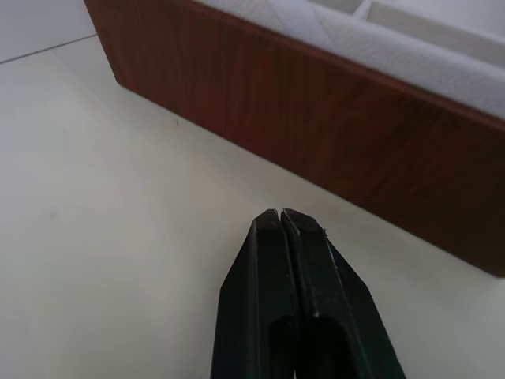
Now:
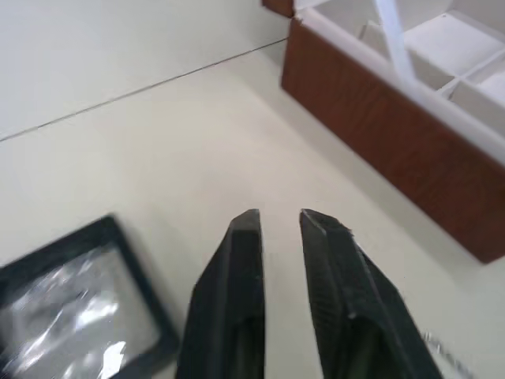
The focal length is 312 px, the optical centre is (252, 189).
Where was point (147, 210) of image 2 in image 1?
out of view
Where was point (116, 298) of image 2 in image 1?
out of view
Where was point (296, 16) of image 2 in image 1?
out of view
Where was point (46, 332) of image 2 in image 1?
out of view
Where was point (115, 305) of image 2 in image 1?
out of view
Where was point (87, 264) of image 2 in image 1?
out of view
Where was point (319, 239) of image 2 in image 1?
on the gripper
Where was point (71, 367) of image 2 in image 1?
out of view
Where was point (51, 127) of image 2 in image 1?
out of view
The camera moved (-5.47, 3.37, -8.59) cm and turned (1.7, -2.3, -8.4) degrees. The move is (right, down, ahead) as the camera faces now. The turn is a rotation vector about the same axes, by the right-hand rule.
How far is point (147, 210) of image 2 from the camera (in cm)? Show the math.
Match in image 1: out of view, so can't triangulate
Estimated depth ≈ 17.5 cm
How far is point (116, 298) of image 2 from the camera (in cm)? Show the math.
Match in image 1: out of view, so can't triangulate
Estimated depth ≈ 14.6 cm
